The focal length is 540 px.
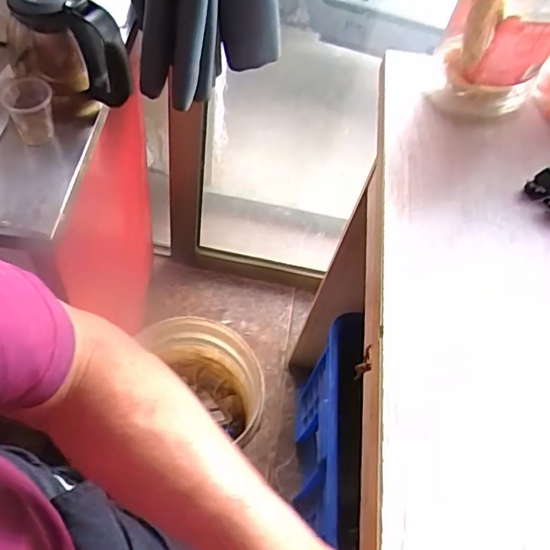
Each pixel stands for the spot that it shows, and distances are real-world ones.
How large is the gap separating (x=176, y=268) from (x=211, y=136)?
1.118ft

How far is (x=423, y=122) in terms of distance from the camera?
1.844 feet

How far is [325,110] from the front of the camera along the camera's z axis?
3.977ft

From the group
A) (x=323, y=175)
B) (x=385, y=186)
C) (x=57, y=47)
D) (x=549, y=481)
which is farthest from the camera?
(x=323, y=175)

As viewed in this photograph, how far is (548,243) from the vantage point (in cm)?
49.9

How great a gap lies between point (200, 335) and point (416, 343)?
66.1cm

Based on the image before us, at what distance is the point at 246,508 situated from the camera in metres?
0.29

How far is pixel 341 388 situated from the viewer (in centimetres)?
86.7

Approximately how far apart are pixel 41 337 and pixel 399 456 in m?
0.25

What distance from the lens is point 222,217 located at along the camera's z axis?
54.70 inches

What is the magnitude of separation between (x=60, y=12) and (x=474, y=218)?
1.484 ft

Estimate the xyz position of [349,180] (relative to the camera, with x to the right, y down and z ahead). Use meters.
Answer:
(0.181, -0.240, 1.397)

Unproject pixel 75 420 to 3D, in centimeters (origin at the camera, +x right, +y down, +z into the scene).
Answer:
(-12.8, 9.3, 33.0)

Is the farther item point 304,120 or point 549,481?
point 304,120

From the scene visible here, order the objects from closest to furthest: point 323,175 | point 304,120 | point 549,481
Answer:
point 549,481, point 304,120, point 323,175

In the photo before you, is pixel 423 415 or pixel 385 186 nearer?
pixel 423 415

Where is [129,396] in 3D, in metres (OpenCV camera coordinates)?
(-0.091, 0.075, 0.324)

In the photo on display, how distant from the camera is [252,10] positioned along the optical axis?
60.2 centimetres

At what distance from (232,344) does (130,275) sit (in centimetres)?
48.9

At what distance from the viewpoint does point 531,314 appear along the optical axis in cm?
45.3

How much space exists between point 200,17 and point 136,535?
61.2 centimetres

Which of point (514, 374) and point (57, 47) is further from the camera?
point (57, 47)

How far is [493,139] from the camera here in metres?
0.57
